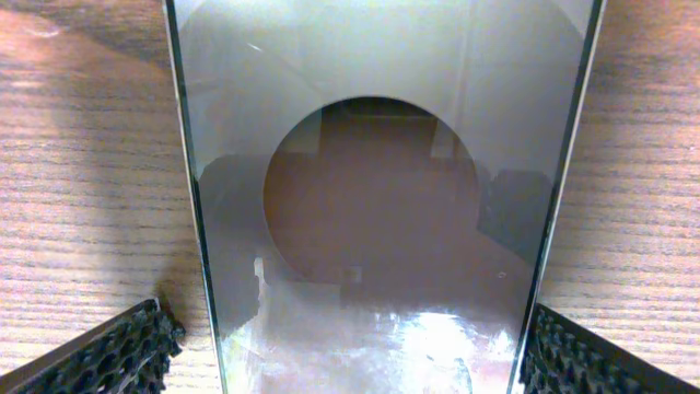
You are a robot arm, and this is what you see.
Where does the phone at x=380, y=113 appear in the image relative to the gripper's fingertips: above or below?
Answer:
above
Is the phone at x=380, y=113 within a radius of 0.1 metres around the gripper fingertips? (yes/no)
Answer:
yes
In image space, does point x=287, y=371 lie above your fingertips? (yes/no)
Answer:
no
